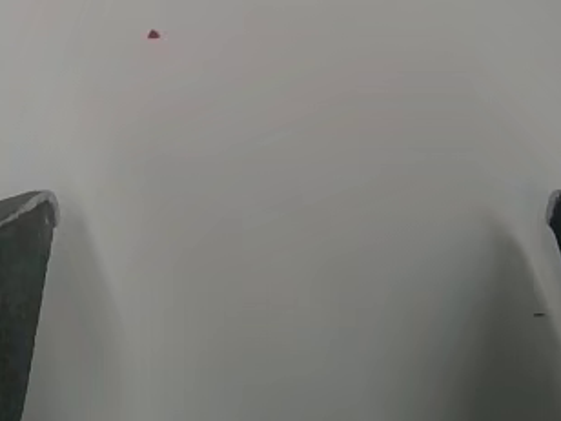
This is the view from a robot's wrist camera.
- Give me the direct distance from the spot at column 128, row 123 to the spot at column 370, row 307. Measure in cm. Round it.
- approx. 5 cm
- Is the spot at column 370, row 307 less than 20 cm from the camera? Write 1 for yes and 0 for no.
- 1
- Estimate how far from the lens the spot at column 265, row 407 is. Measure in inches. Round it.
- approx. 4 in
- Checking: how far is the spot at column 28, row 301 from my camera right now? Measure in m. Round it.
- approx. 0.09 m
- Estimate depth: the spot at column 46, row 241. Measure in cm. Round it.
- approx. 10 cm
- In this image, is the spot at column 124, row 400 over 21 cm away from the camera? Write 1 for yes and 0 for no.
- 0
